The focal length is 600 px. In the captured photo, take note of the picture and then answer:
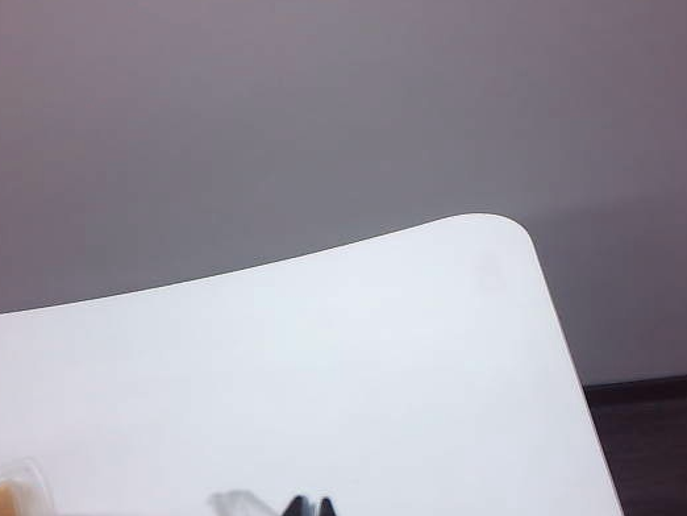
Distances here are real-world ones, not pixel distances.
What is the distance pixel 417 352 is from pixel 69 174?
0.648 metres

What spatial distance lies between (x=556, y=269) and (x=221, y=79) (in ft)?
1.847

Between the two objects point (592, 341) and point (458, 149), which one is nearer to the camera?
point (458, 149)

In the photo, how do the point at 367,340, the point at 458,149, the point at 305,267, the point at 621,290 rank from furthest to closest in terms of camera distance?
the point at 621,290, the point at 458,149, the point at 305,267, the point at 367,340

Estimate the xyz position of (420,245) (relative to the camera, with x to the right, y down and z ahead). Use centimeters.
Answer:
(6.2, -1.0, 47.6)

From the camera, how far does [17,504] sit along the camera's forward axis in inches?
12.36

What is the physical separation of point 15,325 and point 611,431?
3.527 ft

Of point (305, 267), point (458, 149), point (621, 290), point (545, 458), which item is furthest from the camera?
point (621, 290)

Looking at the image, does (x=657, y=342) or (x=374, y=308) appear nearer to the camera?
(x=374, y=308)

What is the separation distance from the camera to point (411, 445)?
0.334 meters

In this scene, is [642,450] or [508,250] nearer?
[508,250]

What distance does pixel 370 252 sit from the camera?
1.588ft

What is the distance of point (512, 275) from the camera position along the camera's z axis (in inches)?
16.66

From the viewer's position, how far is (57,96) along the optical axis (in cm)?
76.9

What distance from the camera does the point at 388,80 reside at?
2.413ft

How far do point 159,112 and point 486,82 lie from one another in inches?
16.16

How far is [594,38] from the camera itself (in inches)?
27.27

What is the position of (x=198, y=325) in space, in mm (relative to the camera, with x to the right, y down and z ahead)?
(-112, 52, 465)

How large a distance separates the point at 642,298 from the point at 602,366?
0.185 metres

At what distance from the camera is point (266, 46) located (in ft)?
2.350

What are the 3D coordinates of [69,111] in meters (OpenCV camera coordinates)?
(-0.347, -0.186, 0.782)

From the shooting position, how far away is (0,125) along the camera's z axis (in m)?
0.800

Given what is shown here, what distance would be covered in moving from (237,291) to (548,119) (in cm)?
48.5
